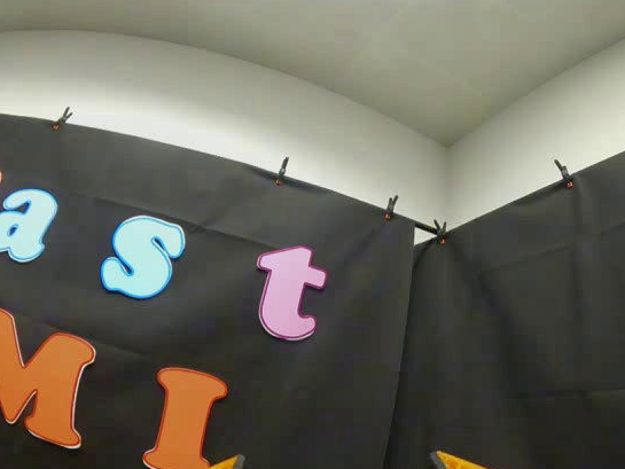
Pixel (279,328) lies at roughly 91.4 cm from the camera.
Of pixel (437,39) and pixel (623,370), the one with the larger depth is pixel (437,39).
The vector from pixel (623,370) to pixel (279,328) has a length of 80.6 cm.
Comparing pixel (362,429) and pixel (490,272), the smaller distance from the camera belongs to pixel (362,429).
